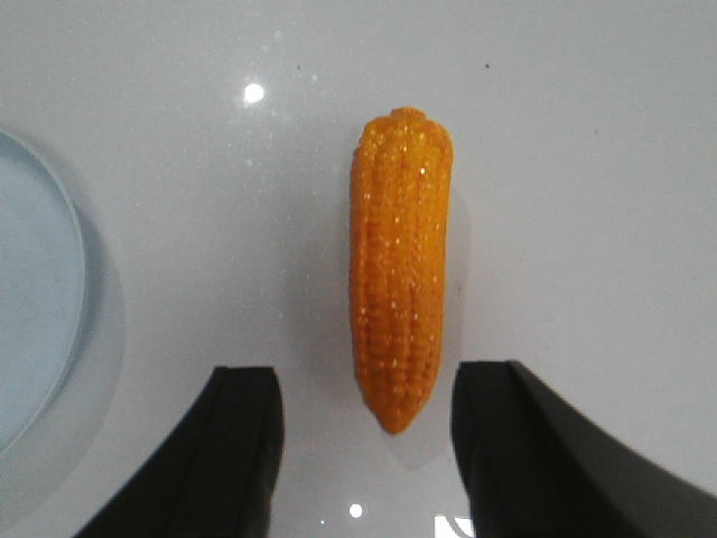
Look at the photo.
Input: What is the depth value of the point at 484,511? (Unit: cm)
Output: Roughly 8.8 cm from the viewpoint.
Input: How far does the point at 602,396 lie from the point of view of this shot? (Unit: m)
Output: 0.252 m or so.
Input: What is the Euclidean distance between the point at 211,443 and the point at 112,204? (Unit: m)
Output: Straight line: 0.229 m.
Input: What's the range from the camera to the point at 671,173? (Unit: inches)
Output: I'd say 10.9 in.
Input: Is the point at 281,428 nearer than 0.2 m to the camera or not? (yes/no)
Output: yes
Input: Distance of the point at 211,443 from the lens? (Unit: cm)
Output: About 8.6 cm from the camera.
